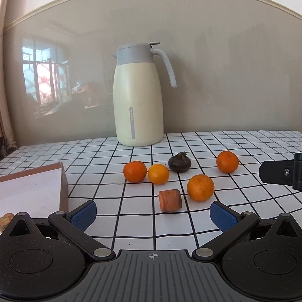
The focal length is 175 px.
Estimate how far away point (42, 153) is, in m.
0.460
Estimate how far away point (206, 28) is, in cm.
43.5
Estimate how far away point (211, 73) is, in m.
0.502
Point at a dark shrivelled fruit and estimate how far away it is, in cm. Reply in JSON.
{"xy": [179, 164], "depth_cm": 31.5}
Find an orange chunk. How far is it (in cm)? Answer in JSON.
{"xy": [170, 200], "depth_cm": 21.6}
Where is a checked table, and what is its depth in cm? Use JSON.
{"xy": [258, 148], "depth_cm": 40.6}
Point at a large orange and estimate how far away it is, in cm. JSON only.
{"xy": [200, 187], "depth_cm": 23.0}
